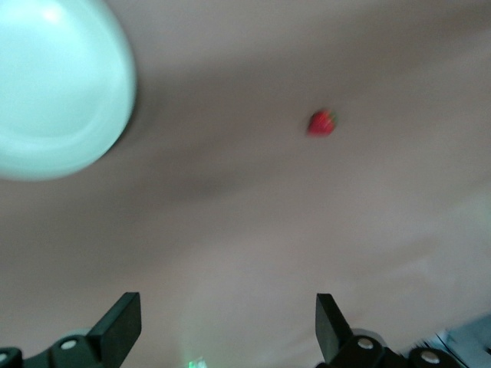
**Question:** If only the right half of the picture were kept, would the part of the pale mint plate @ (69,76) be cropped out?
**Answer:** yes

**Question:** To push the small red strawberry @ (323,120) away from the gripper, which side of it should your hand go on, right or left, as seen from the camera?
**Answer:** left

